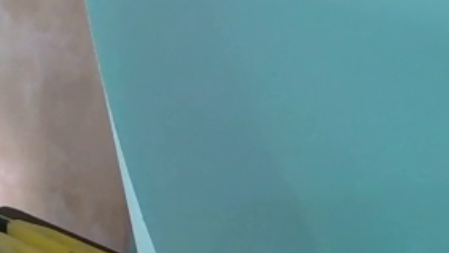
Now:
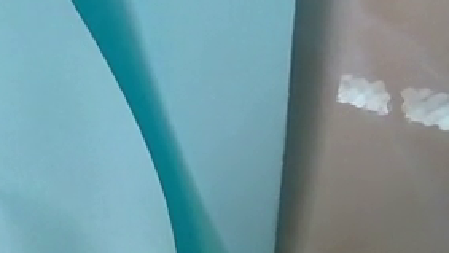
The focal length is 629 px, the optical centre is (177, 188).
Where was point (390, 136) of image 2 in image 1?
out of view
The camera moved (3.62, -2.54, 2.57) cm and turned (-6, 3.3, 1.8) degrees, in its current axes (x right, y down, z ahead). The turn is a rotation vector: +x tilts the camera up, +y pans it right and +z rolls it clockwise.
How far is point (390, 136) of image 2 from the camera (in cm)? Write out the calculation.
Match in image 1: out of view, so can't triangulate
Estimated depth ≈ 6.9 cm
